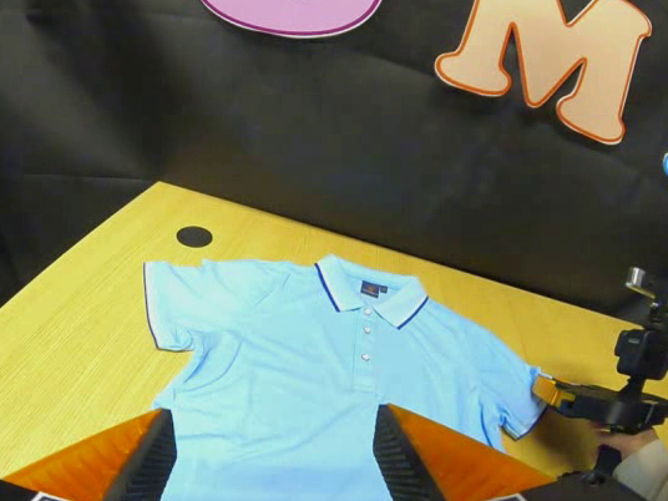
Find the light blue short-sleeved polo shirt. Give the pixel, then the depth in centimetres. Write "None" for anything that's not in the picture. (294, 406), 35 centimetres
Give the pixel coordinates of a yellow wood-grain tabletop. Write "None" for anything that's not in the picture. (45, 357)
